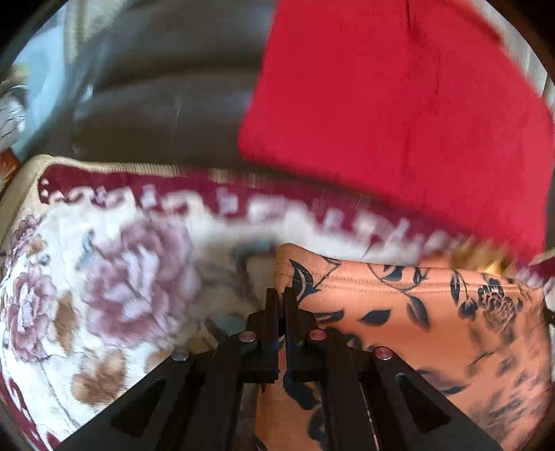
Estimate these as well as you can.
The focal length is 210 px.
Prompt: At what distance from the camera does the dark brown leather sofa located at (167,104) appear?
Response: 25.5 cm

Prompt: Distance from the dark brown leather sofa located at (167,104) to the surface at (254,204)?
Response: 23.1 cm

Prompt: So how far away from us is the bright red felt-like cloth located at (409,115) in this picture?
Response: 24.4 cm

Prompt: Tell me the distance from the viewpoint to the surface at (119,321).
Response: 13.1 cm

Prompt: How far off is the surface at (254,204) from whoever took this picture?
Response: 22.6 cm

Prompt: Along the viewing direction, how far away is the surface at (349,314)?
Response: 13.3 cm

Prompt: Need depth of the surface at (210,205) from the camera.
Response: 22.4 cm

